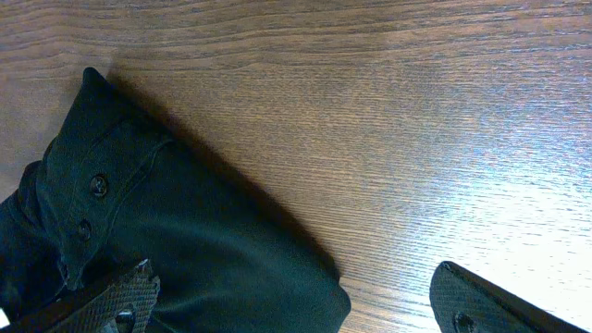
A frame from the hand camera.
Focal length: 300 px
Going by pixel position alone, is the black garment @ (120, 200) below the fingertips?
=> No.
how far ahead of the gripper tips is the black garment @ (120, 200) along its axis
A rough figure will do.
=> Moving straight along its axis, the tool tip reaches the level of the black garment @ (120, 200) after 0.08 m.
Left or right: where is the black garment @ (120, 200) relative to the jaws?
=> Aligning the TCP with the black garment @ (120, 200) requires a shift to the left.
